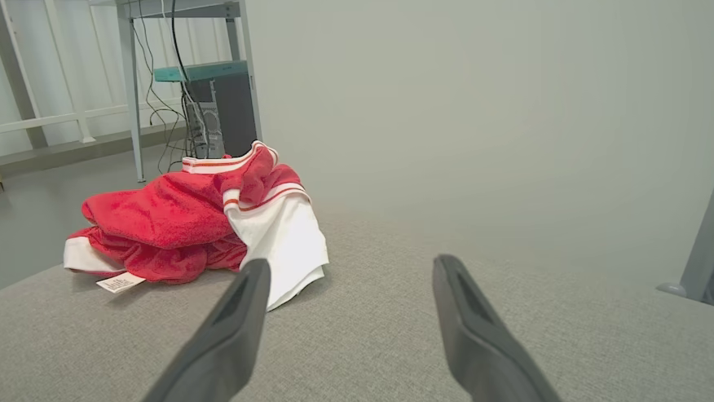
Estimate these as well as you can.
**I need the actual distance from the garment at (x=191, y=220) to the surface at (x=711, y=5), not the on-screen one.**
0.626 m

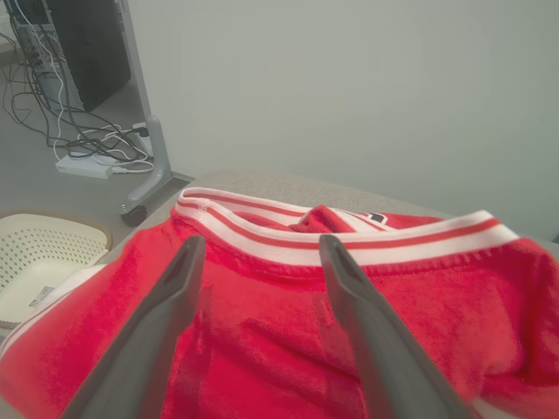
**I need the actual distance from the surface at (x=211, y=180) to the cream perforated basket at (x=12, y=255), not the on-screen one.**
0.617 m

